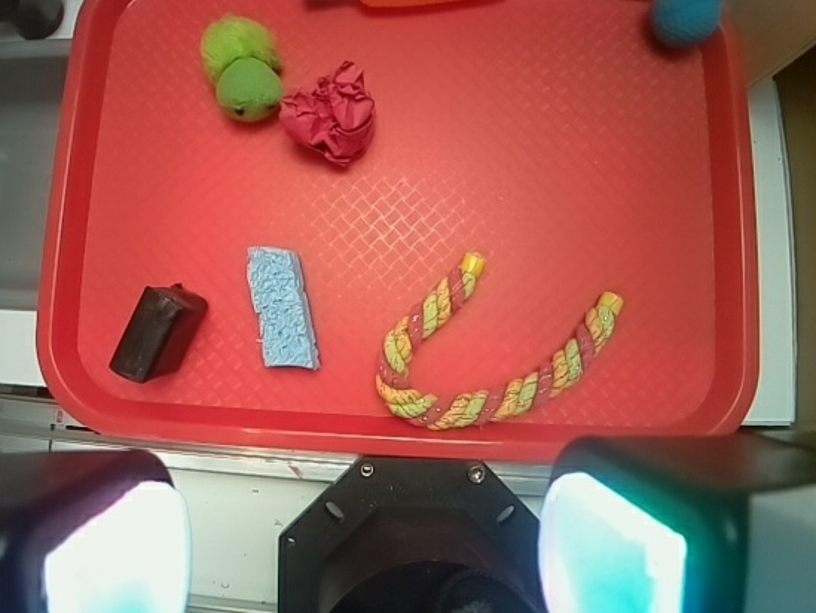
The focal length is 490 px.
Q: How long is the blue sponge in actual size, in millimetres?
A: 69 mm
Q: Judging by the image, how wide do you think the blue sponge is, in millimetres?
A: 29 mm
